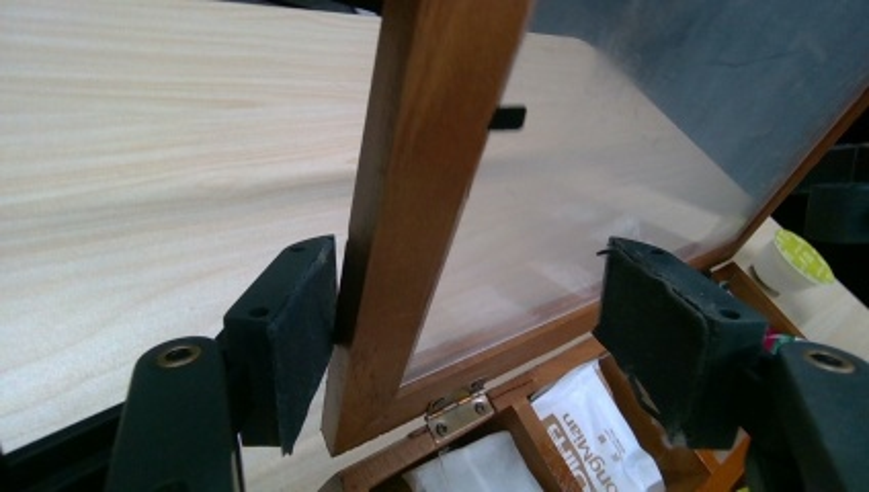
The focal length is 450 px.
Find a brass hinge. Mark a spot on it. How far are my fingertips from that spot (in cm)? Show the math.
Where the fingertips would meet: at (472, 275), depth ≈ 11.4 cm
Brass hinge: at (453, 415), depth ≈ 14.2 cm
Forward = object depth − fingertip depth = 14.2 − 11.4 = 2.8 cm
Right of the fingertips ≈ -0.3 cm
Down from the fingertips ≈ 4.7 cm
Total distance = √(forward² + right² + down²) = √(2.8² + (-0.3)² + 4.7²) = 5.5 cm
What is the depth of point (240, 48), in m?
0.293
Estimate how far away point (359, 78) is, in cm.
32.5
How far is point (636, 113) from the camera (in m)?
0.095
